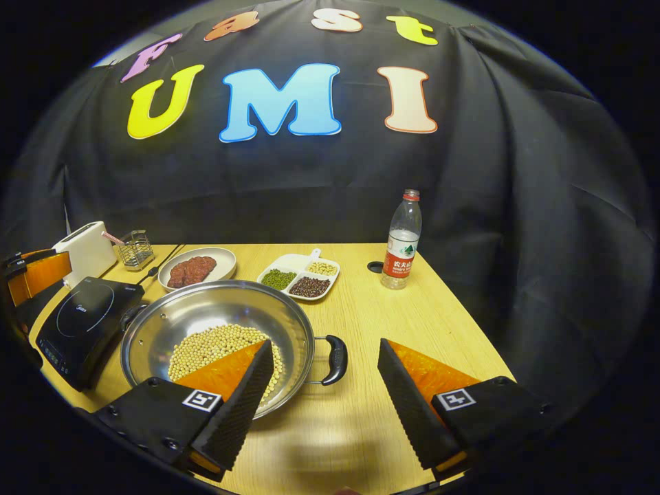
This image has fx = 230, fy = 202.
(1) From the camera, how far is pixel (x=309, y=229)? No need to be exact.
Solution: 27 inches
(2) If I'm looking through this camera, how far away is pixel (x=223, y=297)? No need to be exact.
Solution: 13 inches
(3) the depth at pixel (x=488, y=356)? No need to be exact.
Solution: 10 inches
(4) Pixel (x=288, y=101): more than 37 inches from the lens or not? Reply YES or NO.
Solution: NO
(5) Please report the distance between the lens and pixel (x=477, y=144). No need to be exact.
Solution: 22 inches
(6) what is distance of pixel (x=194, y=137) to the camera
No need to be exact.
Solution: 21 inches
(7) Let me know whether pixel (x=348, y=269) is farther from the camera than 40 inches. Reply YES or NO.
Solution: NO
